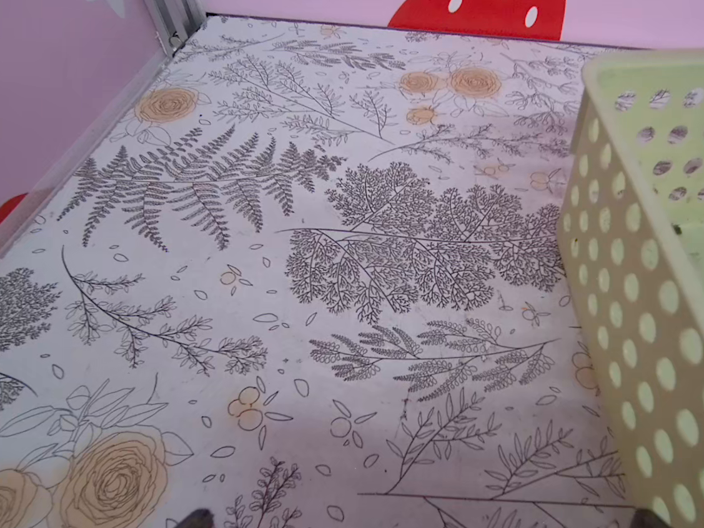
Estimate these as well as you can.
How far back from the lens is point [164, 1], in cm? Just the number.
42.0
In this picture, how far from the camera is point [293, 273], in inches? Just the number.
8.6
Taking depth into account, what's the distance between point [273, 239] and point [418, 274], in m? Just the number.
0.080
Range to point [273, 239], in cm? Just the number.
23.4
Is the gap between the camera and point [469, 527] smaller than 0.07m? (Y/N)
N
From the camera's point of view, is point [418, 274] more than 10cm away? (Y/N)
Y
